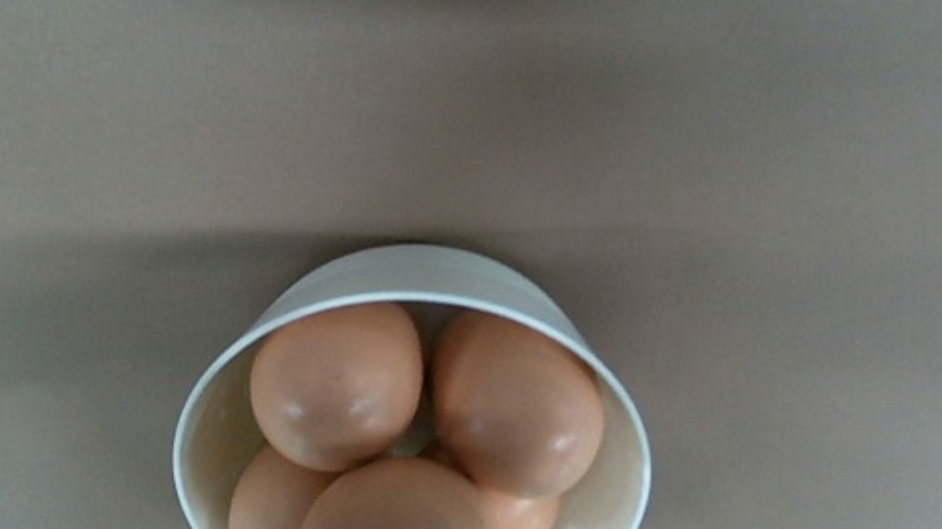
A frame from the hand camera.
The physical width of the egg @ <336, 378> comes out to 1.6 inches.
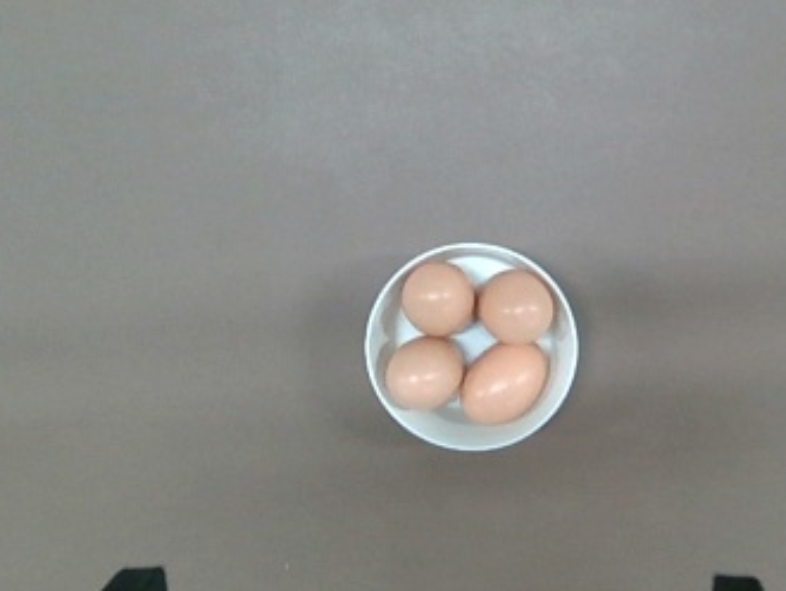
The physical width of the white bowl @ <446, 427> comes out to 4.8 inches.
